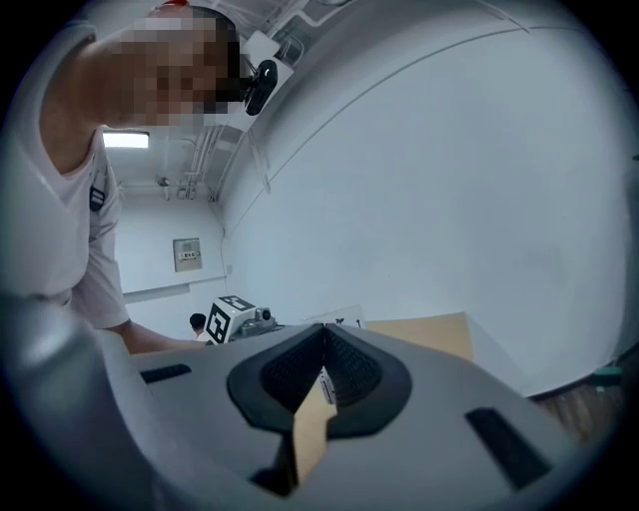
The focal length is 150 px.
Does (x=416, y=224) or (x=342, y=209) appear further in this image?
(x=342, y=209)

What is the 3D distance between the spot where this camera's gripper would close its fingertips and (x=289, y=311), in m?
1.332

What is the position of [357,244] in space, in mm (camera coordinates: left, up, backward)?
(-204, 53, -832)

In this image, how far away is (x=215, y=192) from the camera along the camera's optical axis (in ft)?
7.503

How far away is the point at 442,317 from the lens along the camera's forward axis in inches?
21.81

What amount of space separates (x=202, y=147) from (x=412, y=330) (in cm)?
276.7

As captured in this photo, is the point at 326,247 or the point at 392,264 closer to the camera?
the point at 392,264

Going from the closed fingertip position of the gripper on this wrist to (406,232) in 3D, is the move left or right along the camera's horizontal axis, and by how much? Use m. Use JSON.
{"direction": "right", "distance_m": 0.414}

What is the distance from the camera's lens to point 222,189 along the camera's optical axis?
7.390 ft

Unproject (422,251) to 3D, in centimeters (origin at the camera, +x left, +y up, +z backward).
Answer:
(-46.8, 1.1, -62.2)

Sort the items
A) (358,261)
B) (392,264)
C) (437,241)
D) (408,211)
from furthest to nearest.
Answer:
(358,261)
(392,264)
(408,211)
(437,241)

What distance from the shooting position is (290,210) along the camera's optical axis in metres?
1.174

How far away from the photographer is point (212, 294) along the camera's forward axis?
2.109 metres

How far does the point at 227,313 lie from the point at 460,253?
31.82 inches

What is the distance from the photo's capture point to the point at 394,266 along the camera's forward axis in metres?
0.712

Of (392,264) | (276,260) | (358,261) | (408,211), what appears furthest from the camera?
(276,260)

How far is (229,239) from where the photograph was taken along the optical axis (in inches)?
87.33

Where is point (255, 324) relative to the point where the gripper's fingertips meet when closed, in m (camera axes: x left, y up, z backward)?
(0.099, -0.061, -0.110)

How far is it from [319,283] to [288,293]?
0.395 meters

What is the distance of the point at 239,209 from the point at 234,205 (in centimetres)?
23.5

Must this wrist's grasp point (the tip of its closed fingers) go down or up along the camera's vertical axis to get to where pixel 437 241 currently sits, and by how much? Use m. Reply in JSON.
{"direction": "up", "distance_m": 0.108}

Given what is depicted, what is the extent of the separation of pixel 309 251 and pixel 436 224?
0.796 m

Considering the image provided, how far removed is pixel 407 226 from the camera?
0.654 m

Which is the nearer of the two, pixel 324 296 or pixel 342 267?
pixel 342 267

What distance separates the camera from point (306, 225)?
107.5 centimetres

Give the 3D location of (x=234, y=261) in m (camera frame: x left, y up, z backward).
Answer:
(1.348, -0.132, -2.136)

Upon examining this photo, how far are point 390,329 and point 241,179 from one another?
2296 millimetres
